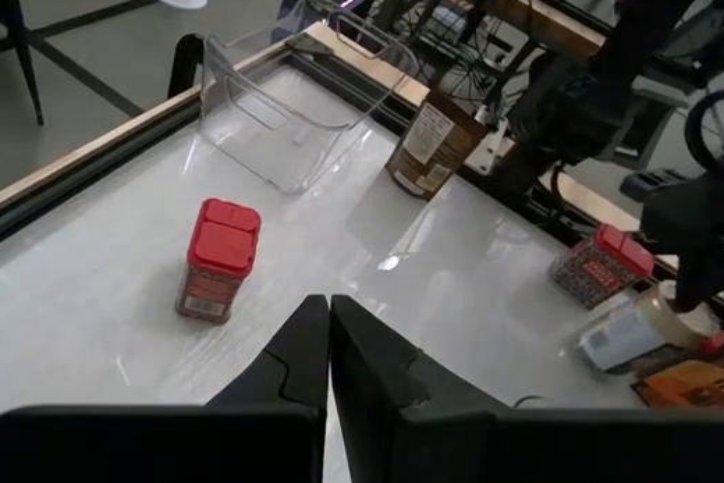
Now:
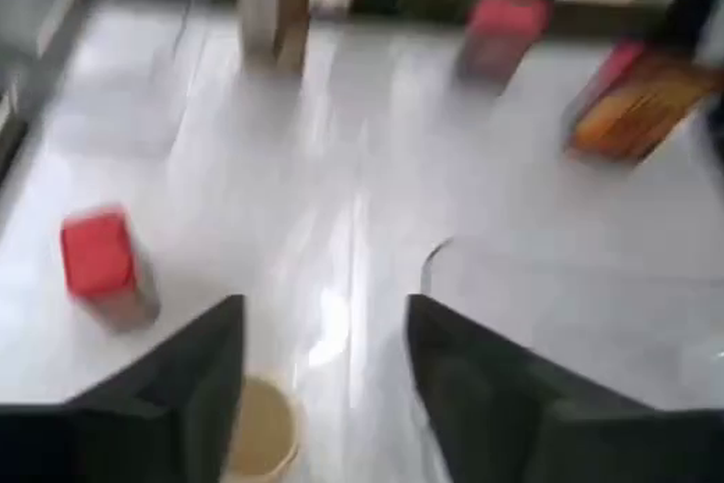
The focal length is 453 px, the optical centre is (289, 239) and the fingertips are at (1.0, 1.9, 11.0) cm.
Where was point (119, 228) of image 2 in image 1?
[253, 228]
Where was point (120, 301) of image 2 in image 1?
[215, 286]
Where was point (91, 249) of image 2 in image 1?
[223, 230]
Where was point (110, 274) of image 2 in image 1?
[230, 259]
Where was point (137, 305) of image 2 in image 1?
[224, 299]
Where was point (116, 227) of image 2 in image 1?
[251, 226]
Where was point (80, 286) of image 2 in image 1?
[198, 253]
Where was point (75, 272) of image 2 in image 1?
[202, 240]
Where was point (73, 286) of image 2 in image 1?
[194, 249]
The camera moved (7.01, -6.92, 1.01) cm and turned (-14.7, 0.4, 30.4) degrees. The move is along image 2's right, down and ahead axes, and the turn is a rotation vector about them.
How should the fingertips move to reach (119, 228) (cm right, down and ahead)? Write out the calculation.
Same point in image 1: (253, 228)
Lens distortion: small
Without the rotation = (253, 228) rotated by (14.7, -0.4, -30.4) degrees = (217, 136)
Shift in x = 217 − 119 = 98 px
Pixels from centre = 217 − 289 = -72 px
Depth = (focal length × move right − pixels from centre × move ahead) / shift = (453 × 7.01 − (-72) × 1.01) / 98 = (3175.53 − (-72.72)) / 98 = 3248.25 / 98 = 33.1 cm
Right of the camera = (x − centre x) × depth / focal length = (119 − 289) × 33.1 / 453 = -12.4 cm
Down from the camera = (y − centre y) × depth / focal length = (228 − 239) × 33.1 / 453 = -0.8 cm
Offset = (right, down, depth) − fingertips = (-12.4, -0.8, 33.1) − (1.0, 1.9, 11.0) = (-13.4, -2.7, 22.1) cm
Is that point where the fingertips would close? no
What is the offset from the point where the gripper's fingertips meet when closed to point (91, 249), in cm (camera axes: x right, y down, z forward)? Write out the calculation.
Same point in image 1: (223, 230)
Lens distortion: small
Without the rotation = (223, 230) rotated by (14.7, -0.4, -30.4) degrees = (192, 153)
Shift in x = 192 − 91 = 101 px
Pixels from centre = 192 − 289 = -97 px
Depth = (focal length × move right − pixels from centre × move ahead) / shift = (453 × 7.01 − (-97) × 1.01) / 101 = (3175.53 − (-97.97)) / 101 = 3273.5 / 101 = 32.4 cm
Right of the camera ≈ -14.4 cm
Down from the camera ≈ 0.8 cm
Offset = (right, down, depth) − fingertips = (-14.4, 0.8, 32.4) − (1.0, 1.9, 11.0) = (-15.4, -1.1, 21.4) cm
Is that point where the fingertips would close? no
